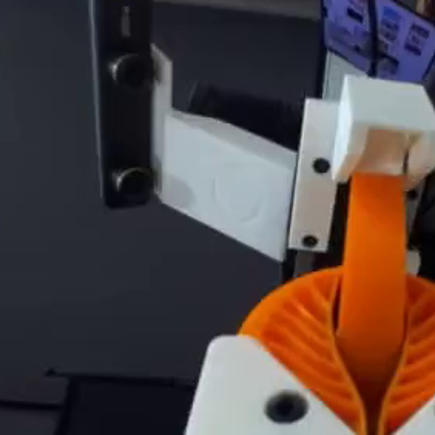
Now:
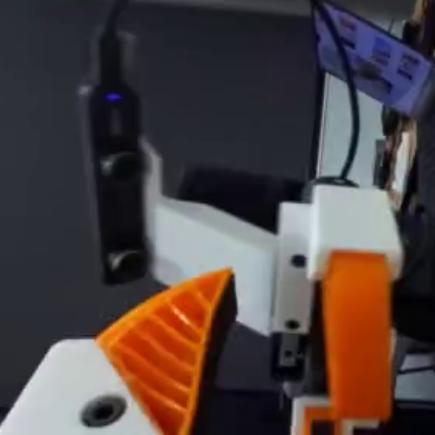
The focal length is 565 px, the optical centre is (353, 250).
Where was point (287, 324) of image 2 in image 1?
[304, 240]
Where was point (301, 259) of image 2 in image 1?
[324, 163]
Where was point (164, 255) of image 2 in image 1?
[172, 175]
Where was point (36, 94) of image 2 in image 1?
[31, 86]
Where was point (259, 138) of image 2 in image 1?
hidden
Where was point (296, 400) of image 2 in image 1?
hidden
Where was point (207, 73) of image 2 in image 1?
[205, 68]
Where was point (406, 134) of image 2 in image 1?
hidden
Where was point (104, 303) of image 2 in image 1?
[95, 296]
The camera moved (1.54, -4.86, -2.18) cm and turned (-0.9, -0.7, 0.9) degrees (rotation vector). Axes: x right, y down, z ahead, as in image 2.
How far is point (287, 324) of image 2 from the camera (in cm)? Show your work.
In image 1: (304, 240)
Lens distortion: small
With the camera's turn undone = (304, 240) rotated by (0.9, 0.7, -0.9) degrees = (311, 232)
Parallax in y = 232 - 324 = -92 px
Pixels from centre = 232 - 250 = -18 px
Depth = (focal length × move down - pixels from centre × move ahead) / parallax = (565 × (-4.86) - (-18) × (-2.18)) / (-92) = (-2745.9 - 39.24) / (-92) = -2785.14 / (-92) = 30.3 cm
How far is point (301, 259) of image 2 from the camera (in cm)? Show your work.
In image 1: (324, 163)
Lens distortion: small
With the camera's turn undone = (324, 163) rotated by (0.9, 0.7, -0.9) degrees = (329, 154)
Parallax in y = 154 - 259 = -105 px
Pixels from centre = 154 - 250 = -96 px
Depth = (focal length × move down - pixels from centre × move ahead) / parallax = (565 × (-4.86) - (-96) × (-2.18)) / (-105) = (-2745.9 - 209.28) / (-105) = -2955.18 / (-105) = 28.1 cm
